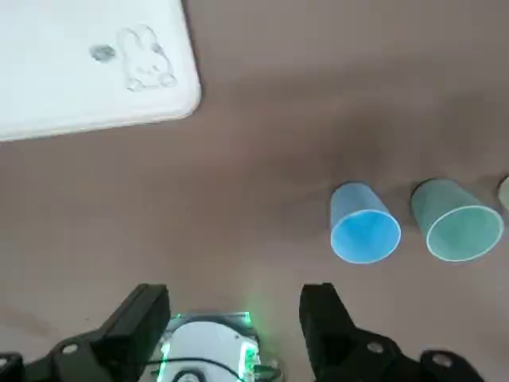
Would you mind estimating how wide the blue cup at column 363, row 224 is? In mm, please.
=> 73 mm.
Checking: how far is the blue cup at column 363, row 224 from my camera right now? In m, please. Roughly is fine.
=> 0.40 m.
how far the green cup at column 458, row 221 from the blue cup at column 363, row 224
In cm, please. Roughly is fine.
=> 11 cm.
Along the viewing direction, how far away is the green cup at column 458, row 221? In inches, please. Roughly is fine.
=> 15 in.
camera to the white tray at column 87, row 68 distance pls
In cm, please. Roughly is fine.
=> 35 cm.
